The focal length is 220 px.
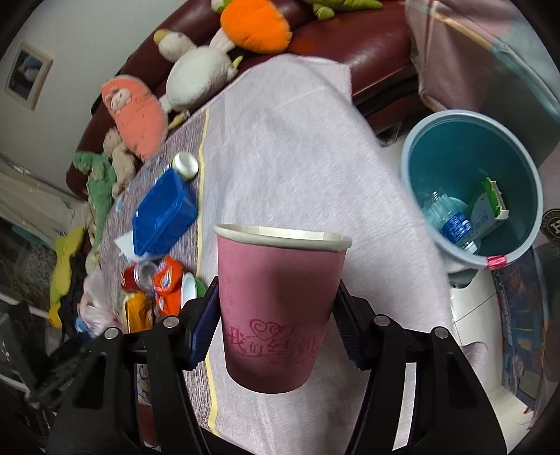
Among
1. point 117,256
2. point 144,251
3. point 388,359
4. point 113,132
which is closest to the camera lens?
point 388,359

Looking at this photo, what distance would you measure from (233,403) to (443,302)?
24.1 cm

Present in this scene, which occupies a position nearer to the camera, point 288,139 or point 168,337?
point 168,337

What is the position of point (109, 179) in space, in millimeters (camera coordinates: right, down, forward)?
(-892, -248, 869)

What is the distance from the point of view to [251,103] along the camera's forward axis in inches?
14.61

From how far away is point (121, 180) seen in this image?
0.74 meters

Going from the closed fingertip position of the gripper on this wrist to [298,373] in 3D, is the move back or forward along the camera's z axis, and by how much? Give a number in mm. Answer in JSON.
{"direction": "back", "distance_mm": 44}

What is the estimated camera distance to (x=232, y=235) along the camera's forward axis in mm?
78

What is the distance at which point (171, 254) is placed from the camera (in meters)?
0.34

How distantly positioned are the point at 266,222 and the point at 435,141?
29.4 centimetres

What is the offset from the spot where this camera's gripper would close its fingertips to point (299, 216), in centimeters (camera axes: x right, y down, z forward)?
(2.2, -4.6, 9.6)

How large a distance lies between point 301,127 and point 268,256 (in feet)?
0.81

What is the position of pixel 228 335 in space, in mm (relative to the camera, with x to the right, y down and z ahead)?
(-23, 51, 90)

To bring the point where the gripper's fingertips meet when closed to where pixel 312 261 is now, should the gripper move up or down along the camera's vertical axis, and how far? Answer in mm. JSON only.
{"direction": "up", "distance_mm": 24}

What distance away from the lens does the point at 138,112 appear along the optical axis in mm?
725

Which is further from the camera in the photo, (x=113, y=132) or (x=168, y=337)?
(x=113, y=132)

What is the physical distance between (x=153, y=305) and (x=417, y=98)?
883 millimetres

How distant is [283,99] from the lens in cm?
31.7

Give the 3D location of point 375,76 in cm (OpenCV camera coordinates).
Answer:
(25.1, -38.0, 41.0)

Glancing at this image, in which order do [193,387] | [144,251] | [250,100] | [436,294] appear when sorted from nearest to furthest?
[436,294] < [193,387] < [144,251] < [250,100]

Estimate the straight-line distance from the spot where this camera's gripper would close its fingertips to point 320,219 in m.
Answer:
0.10

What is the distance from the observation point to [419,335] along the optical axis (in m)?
0.07

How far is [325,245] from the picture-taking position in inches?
2.93

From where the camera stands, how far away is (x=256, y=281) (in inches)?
3.01

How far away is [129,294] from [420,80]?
0.74 m

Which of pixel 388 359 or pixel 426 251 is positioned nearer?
pixel 388 359

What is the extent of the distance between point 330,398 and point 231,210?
0.822ft
